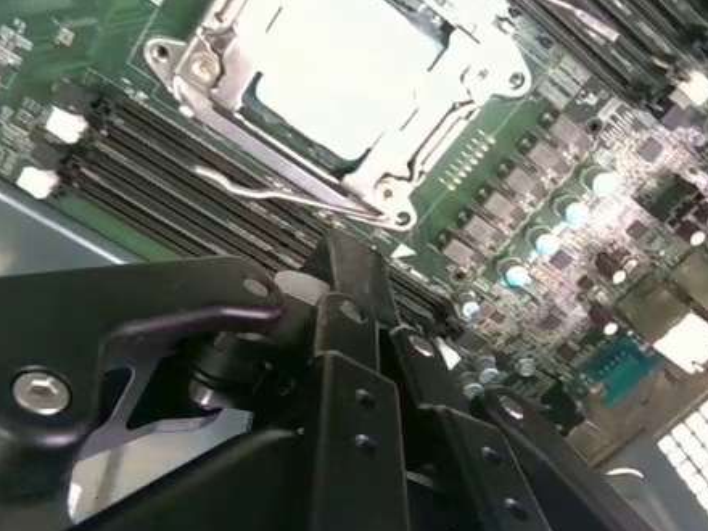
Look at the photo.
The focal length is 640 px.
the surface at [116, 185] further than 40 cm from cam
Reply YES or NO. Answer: NO
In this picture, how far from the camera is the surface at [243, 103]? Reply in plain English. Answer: The camera is 19.8 cm from the surface at [243, 103].
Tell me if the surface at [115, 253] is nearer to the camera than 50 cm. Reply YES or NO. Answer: YES
